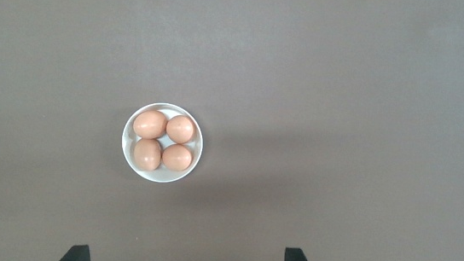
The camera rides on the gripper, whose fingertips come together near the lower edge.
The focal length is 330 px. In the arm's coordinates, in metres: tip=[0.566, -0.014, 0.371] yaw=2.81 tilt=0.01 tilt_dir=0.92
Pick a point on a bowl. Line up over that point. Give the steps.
Bowl: pixel (160, 174)
Spot straight below the gripper: (204, 143)
Gap right in the picture: about -0.067 m
Gap up in the picture: about -0.042 m
Picture right, in the arm's axes = (cos(yaw), sin(yaw)) = (cos(2.81), sin(2.81)) = (-0.946, 0.326)
Picture up, in the arm's axes = (-sin(yaw), cos(yaw)) = (-0.326, -0.946)
Move = gap right * picture right + gap up * picture up = -0.067 * (-0.946, 0.326) + (-0.042) * (-0.326, -0.946) = (0.077, 0.018) m
New position = tip + move = (0.566, -0.014) + (0.077, 0.018) = (0.643, 0.004) m
Distance to move = sqrt(0.077^2 + 0.018^2) = 0.079 m
Lined up already (within 0.02 m)? 0.079 >= 0.02, so no
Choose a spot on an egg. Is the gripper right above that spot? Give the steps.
Egg: pixel (148, 124)
Spot straight below the gripper: (204, 143)
Gap right in the picture: about -0.080 m
Gap up in the picture: about 0.035 m
Picture right, in the arm's axes = (cos(yaw), sin(yaw)) = (cos(2.81), sin(2.81)) = (-0.946, 0.326)
Picture up, in the arm's axes = (-sin(yaw), cos(yaw)) = (-0.326, -0.946)
Move = gap right * picture right + gap up * picture up = -0.080 * (-0.946, 0.326) + 0.035 * (-0.326, -0.946) = (0.064, -0.059) m
New position = tip + move = (0.566, -0.014) + (0.064, -0.059) = (0.630, -0.073) m
Distance to move = sqrt(0.064^2 + (-0.059)^2) = 0.087 m
Lined up (within 0.02 m)? 0.087 >= 0.02, so no
